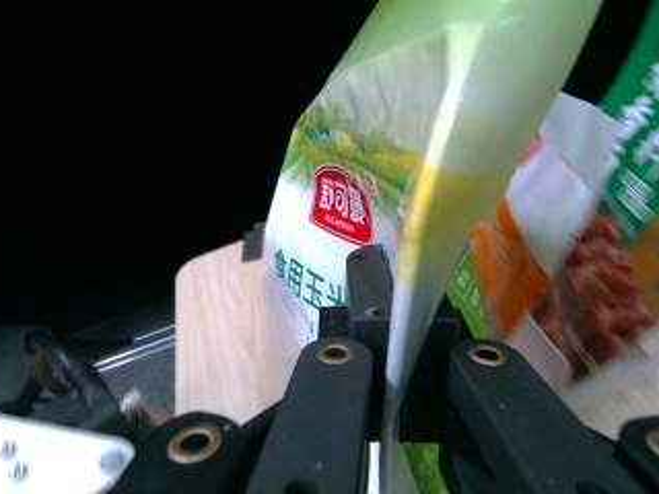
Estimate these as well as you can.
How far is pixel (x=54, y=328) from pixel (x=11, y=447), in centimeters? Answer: approximately 117.0cm
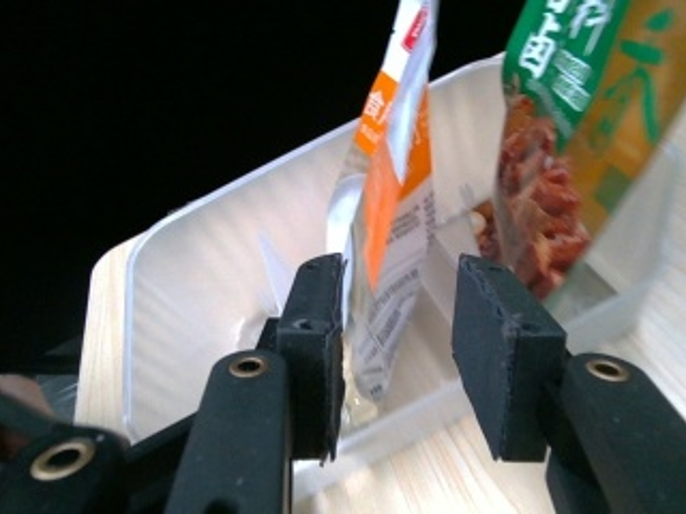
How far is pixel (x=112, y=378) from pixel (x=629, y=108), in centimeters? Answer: approximately 34.1cm
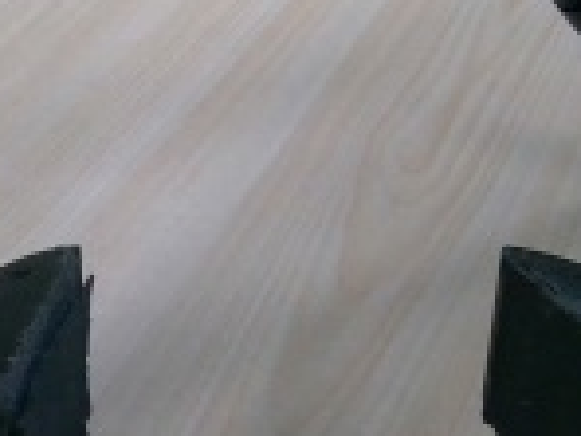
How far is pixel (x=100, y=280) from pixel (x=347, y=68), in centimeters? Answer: approximately 11.5cm
